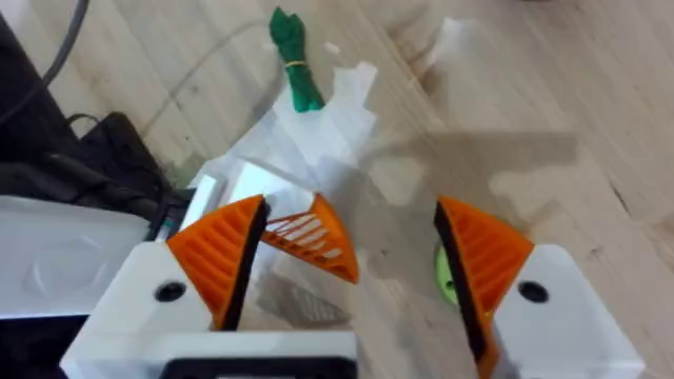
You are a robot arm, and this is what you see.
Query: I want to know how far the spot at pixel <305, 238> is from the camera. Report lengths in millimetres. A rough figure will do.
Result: approx. 238 millimeters
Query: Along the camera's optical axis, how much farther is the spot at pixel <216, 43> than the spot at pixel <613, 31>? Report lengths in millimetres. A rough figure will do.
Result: approx. 79 millimeters
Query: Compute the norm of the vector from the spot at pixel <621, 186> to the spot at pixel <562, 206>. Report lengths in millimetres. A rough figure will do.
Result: approx. 51 millimeters
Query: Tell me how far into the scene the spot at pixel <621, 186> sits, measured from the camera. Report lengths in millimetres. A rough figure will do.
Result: approx. 343 millimeters
